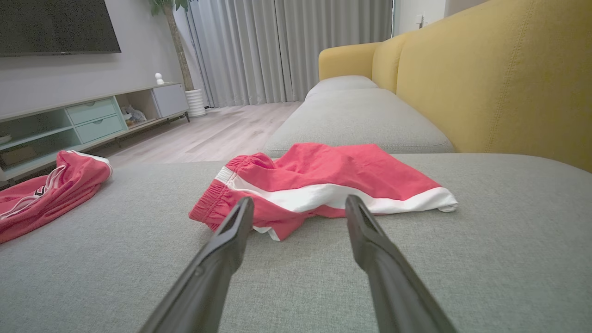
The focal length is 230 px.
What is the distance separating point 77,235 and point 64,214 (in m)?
0.097

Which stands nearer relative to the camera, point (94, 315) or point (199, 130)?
point (94, 315)

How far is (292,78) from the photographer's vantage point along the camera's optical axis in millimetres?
3540

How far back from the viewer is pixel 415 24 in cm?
201.6

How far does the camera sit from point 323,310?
184 mm

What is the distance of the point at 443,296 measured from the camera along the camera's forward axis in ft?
0.592

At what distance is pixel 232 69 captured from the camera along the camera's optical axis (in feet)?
11.909

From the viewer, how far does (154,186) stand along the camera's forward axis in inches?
16.35

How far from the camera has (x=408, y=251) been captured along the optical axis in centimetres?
22.0

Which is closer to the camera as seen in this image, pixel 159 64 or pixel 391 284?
pixel 391 284

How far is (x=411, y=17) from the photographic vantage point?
209.9 centimetres

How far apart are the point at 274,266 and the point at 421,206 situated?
0.590 feet

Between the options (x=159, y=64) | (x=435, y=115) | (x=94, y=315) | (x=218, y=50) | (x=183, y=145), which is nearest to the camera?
(x=94, y=315)

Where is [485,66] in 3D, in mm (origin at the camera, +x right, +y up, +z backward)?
(442, 277, -513)

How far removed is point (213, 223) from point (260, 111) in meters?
3.165

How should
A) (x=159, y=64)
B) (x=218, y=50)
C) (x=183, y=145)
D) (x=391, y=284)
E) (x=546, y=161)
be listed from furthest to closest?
(x=218, y=50) > (x=159, y=64) > (x=183, y=145) > (x=546, y=161) > (x=391, y=284)

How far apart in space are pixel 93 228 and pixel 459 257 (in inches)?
17.86

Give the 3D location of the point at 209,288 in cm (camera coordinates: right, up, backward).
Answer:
(-2.6, -3.1, -6.8)

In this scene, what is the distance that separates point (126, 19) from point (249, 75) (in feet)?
5.433

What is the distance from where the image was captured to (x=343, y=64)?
2.575 metres

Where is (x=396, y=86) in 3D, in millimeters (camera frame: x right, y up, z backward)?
(653, 643, -1472)

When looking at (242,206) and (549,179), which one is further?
(549,179)

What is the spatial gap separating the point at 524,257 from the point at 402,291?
23.1cm
